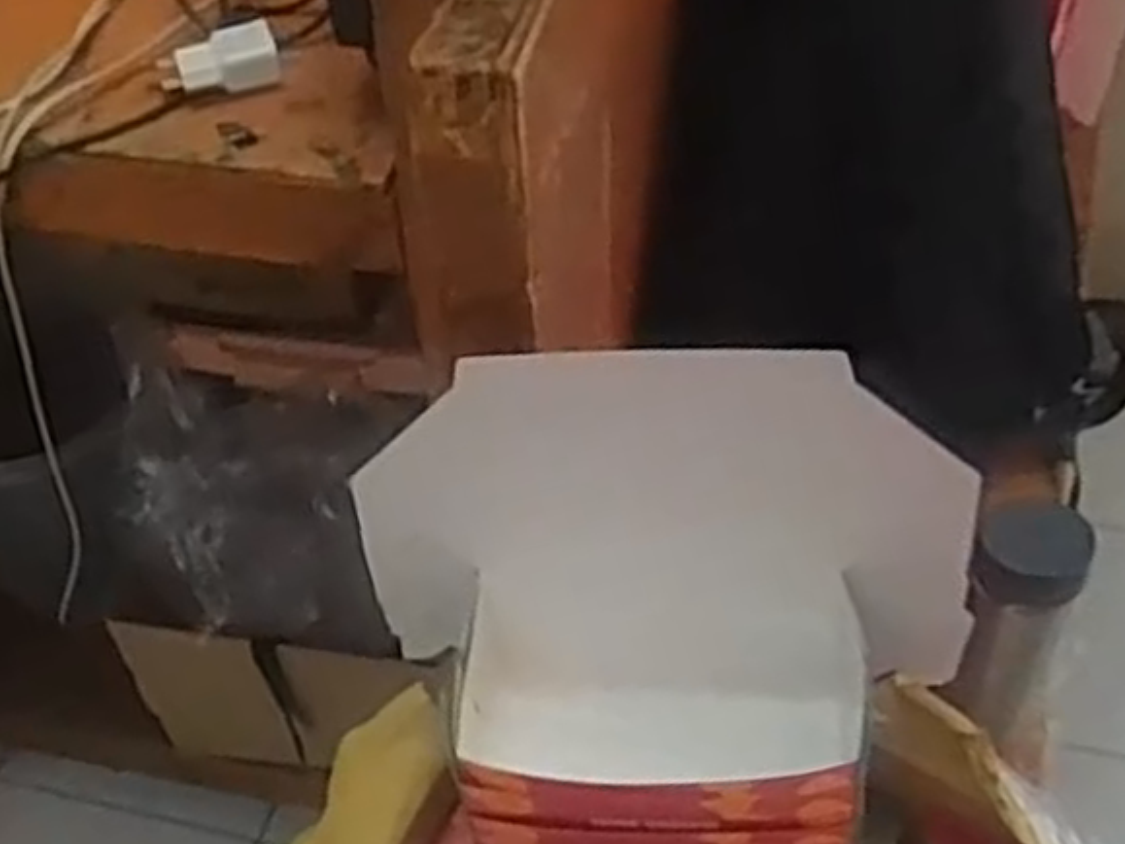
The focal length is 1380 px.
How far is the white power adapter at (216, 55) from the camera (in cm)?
73.7
